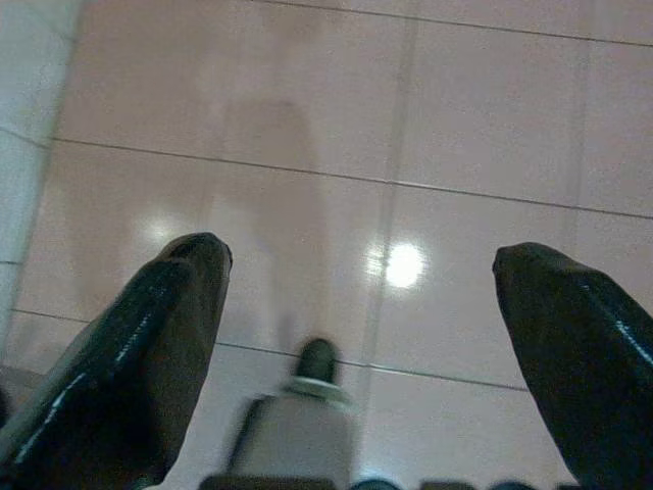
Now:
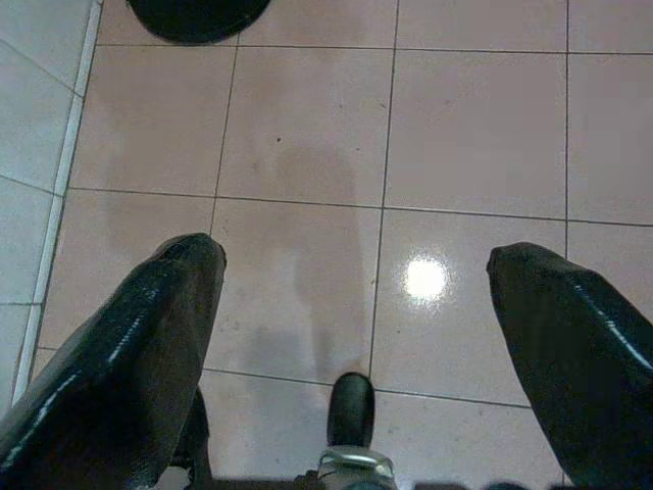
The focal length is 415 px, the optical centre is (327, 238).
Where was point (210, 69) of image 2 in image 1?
[216, 21]
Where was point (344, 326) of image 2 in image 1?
[350, 297]
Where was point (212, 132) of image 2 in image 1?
[217, 88]
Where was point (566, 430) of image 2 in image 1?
on the gripper
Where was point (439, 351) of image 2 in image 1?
[439, 323]
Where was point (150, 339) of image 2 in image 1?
on the gripper
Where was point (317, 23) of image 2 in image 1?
out of view
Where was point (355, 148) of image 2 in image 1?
[367, 122]
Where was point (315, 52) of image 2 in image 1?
[330, 19]
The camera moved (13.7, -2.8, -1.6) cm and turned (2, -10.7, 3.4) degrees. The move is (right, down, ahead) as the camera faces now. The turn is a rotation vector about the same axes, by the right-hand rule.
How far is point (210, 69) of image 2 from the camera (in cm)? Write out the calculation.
In image 1: (216, 21)
Lens distortion: small
With the camera's turn undone = (216, 21) rotated by (-2, 10.7, -3.4) degrees = (286, 50)
Disparity in x = 286 - 210 = 76 px
Pixels from centre = 286 - 327 = -41 px
Depth = (focal length * move right - pixels from centre * move ahead) / disparity = (415 * 13.7 - (-41) * (-1.6)) / 76 = (5685.5 - 65.6) / 76 = 5619.9 / 76 = 73.9 cm
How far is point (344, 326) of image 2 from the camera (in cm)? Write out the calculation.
In image 1: (350, 297)
Lens distortion: small
With the camera's turn undone = (350, 297) rotated by (-2, 10.7, -3.4) degrees = (434, 310)
Disparity in x = 434 - 344 = 90 px
Pixels from centre = 434 - 327 = 107 px
Depth = (focal length * move right - pixels from centre * move ahead) / disparity = (415 * 13.7 - 107 * (-1.6)) / 90 = (5685.5 - (-171.2)) / 90 = 5856.7 / 90 = 65.1 cm
